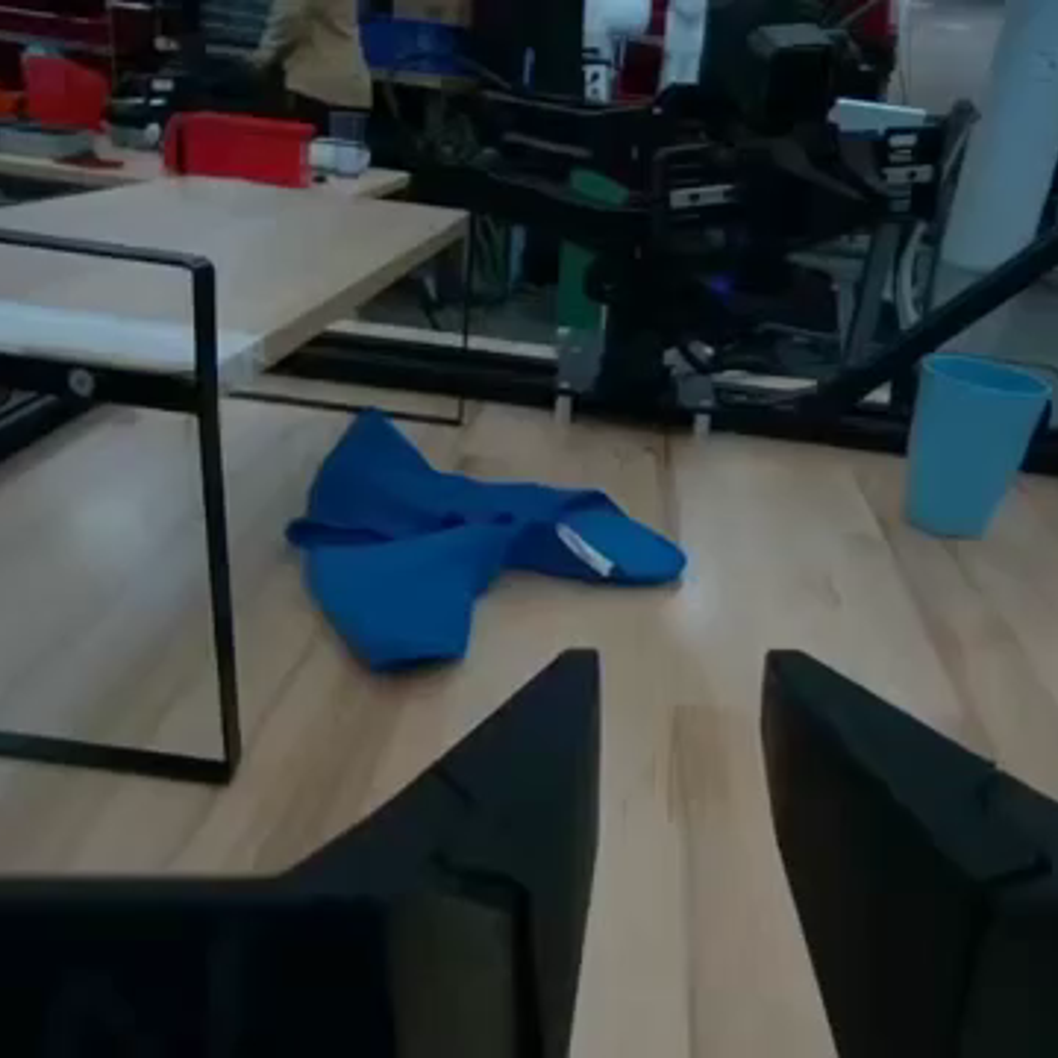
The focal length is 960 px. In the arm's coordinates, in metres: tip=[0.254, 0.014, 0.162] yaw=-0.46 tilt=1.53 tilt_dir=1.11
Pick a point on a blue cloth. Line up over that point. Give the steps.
Blue cloth: at (412, 533)
Going straight down, the gripper lands: below the picture
Offset right in the picture ≈ -0.100 m
Offset up in the picture ≈ 0.364 m
Picture right, in the arm's axes = (cos(yaw), sin(yaw)) = (cos(-0.46), sin(-0.46)) = (0.896, -0.444)
Picture up, in the arm's axes = (-sin(yaw), cos(yaw)) = (0.444, 0.896)
Move = offset right · picture right + offset up · picture up = -0.100 · (0.896, -0.444) + 0.364 · (0.444, 0.896) = (0.072, 0.371) m
Target = tip + move = (0.254, 0.014) + (0.072, 0.371) = (0.326, 0.385) m
Distance to move = √(0.072² + 0.371²) = 0.378 m
Lined up before moving (within 0.02 m)? 0.378 ≥ 0.02, so no
